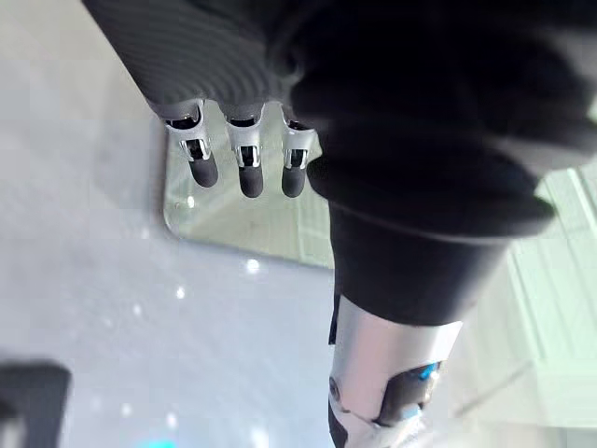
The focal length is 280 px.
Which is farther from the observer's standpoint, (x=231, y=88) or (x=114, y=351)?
(x=114, y=351)

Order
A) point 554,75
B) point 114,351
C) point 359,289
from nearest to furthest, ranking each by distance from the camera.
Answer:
1. point 554,75
2. point 359,289
3. point 114,351

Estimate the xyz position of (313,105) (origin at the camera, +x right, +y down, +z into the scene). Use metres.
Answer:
(0.002, -0.027, 0.059)

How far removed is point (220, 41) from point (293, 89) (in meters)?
0.020

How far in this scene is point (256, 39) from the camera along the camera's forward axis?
6.1cm

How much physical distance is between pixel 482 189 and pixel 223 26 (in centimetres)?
6.4

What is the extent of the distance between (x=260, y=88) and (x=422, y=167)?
5.0cm

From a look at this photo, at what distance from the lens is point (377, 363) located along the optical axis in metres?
0.071

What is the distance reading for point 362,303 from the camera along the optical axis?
0.067 m

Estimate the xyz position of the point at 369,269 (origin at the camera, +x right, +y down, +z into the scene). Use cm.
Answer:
(1.5, 0.8, 6.3)

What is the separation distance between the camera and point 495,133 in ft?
0.160

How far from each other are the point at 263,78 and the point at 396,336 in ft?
0.238

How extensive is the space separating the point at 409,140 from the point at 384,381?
6.2cm

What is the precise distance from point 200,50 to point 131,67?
24mm

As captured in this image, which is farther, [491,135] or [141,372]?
[141,372]

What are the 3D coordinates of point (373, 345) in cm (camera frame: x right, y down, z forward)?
(1.7, 2.7, 6.9)

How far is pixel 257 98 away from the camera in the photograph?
8.1cm

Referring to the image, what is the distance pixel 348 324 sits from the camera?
0.073 m

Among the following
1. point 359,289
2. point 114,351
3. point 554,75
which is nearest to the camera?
point 554,75

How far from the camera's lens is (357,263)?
6.5 cm

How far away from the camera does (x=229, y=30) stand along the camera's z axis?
0.200ft

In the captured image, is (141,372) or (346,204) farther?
(141,372)

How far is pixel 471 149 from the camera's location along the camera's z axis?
49 millimetres
